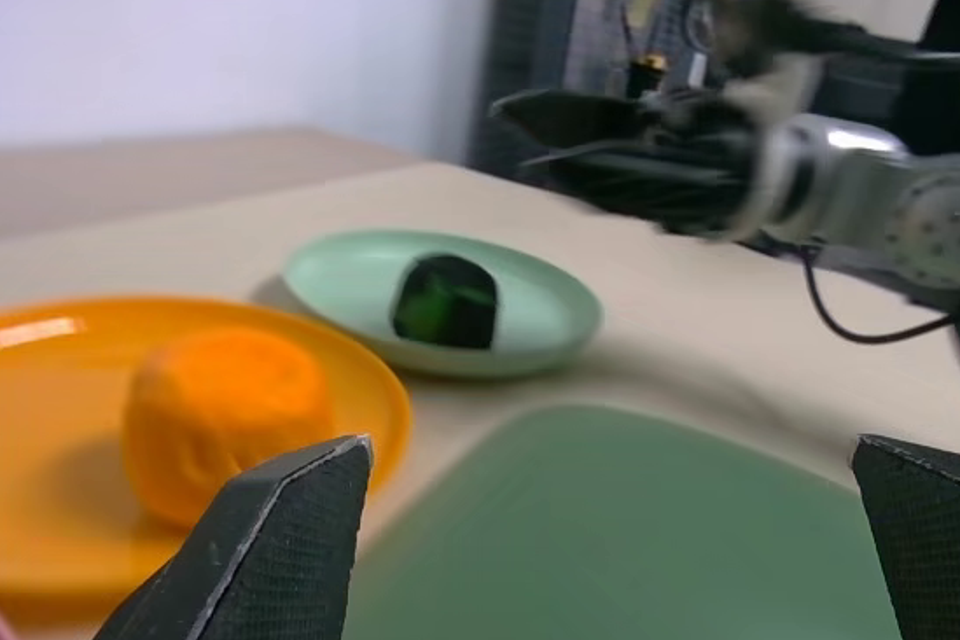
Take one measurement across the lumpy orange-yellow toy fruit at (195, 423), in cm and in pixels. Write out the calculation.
Actual size ≈ 6.7 cm
Edge pixels: (127, 466), (308, 353)
Size in pixels = √((308 - 127)² + (466 - 353)²) = 213 px
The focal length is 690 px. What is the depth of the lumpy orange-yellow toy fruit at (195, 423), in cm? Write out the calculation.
Depth = focal length · actual size / size in pixels = 690 · 6.7 / 213 = 21.7 cm
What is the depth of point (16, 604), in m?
0.190
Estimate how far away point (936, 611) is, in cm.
8.0
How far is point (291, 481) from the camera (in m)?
0.076
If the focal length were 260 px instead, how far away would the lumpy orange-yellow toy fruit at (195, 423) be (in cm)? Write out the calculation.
Depth = focal length · actual size / size in pixels = 260 · 6.7 / 213 = 8.2 cm
